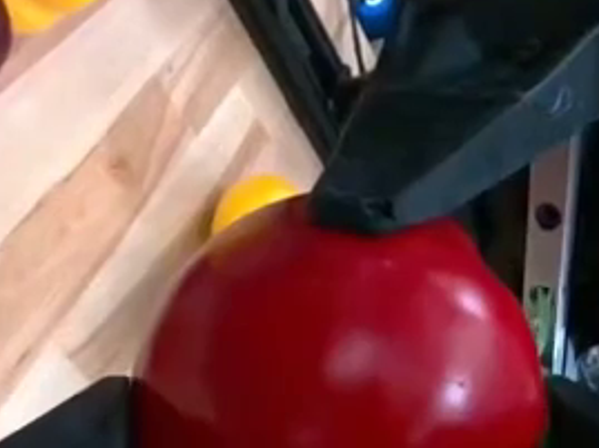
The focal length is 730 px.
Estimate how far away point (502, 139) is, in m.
0.105
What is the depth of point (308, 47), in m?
0.530
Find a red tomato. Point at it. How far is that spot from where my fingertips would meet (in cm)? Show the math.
Where the fingertips would meet: at (350, 416), depth ≈ 10.9 cm
Red tomato: at (341, 406), depth ≈ 8.8 cm
Forward = object depth − fingertip depth = 8.8 − 10.9 = -2.1 cm
Right of the fingertips ≈ -0.3 cm
Down from the fingertips ≈ -0.5 cm
Distance = √(forward² + right² + down²) = √((-2.1)² + (-0.3)² + (-0.5)²) = 2.2 cm
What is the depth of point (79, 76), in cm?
35.4
